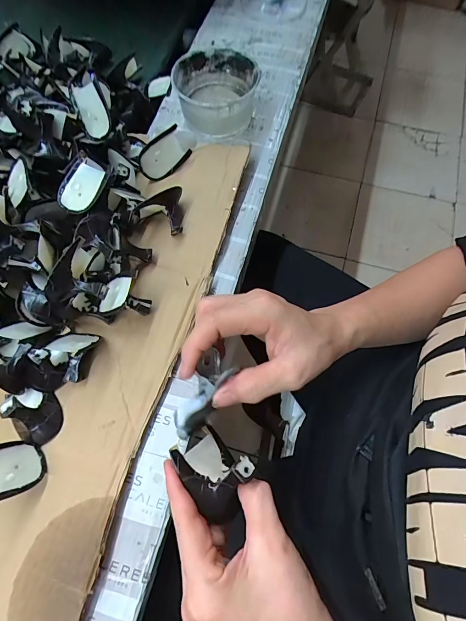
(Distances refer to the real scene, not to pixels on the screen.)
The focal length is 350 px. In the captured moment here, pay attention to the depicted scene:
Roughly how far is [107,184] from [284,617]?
1.375 feet

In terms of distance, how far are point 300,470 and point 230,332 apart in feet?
0.735

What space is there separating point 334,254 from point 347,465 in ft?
3.961

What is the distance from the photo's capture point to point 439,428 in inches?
8.22

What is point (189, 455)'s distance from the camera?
0.860 ft

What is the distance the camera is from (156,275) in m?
0.414

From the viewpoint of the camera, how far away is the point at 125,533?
32.7 centimetres

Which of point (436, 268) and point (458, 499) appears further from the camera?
point (436, 268)

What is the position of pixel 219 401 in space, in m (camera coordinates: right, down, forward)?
(-0.009, 0.064, 0.243)

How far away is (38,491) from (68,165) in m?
0.352

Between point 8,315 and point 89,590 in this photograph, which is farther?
point 8,315

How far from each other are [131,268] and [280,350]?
242mm

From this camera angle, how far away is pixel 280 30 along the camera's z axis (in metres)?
0.587

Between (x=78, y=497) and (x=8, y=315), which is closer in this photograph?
(x=78, y=497)

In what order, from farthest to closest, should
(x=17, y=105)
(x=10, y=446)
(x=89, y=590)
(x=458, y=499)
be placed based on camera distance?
(x=17, y=105) → (x=10, y=446) → (x=89, y=590) → (x=458, y=499)

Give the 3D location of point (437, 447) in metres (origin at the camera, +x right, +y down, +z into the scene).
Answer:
(0.121, 0.081, 0.205)

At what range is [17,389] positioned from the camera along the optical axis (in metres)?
0.348

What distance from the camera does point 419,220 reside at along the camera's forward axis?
4.981ft

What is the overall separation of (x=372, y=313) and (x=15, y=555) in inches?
15.28

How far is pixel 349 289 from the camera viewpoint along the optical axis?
1.789 ft

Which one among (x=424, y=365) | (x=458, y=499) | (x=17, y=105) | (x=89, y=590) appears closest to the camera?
(x=458, y=499)

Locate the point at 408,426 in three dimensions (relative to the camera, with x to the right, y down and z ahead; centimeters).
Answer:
(12.4, 8.2, 24.6)

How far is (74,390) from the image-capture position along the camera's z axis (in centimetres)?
36.4
